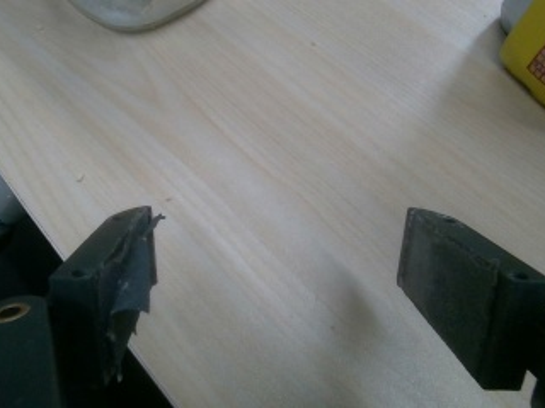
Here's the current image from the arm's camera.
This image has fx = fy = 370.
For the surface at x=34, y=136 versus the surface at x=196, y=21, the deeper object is the surface at x=196, y=21.
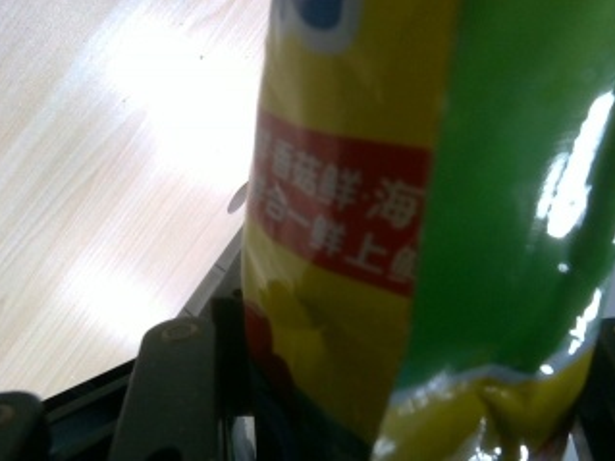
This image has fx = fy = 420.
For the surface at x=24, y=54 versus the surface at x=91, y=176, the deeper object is the surface at x=91, y=176.
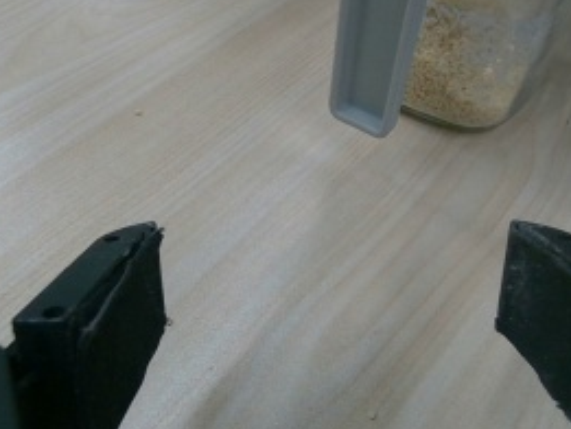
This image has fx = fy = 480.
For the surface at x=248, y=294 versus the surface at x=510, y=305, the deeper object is the surface at x=248, y=294.
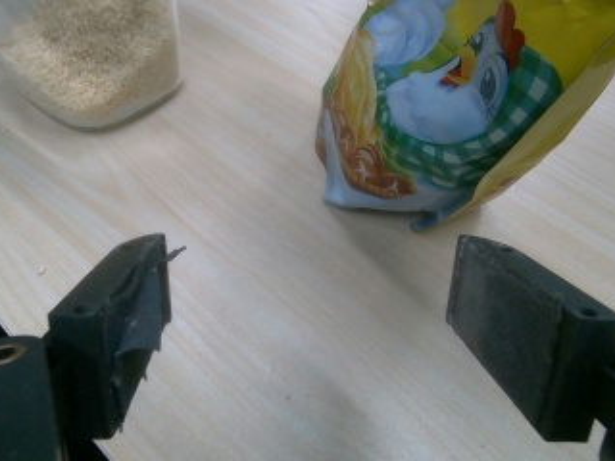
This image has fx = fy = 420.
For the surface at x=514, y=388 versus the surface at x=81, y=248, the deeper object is the surface at x=81, y=248.
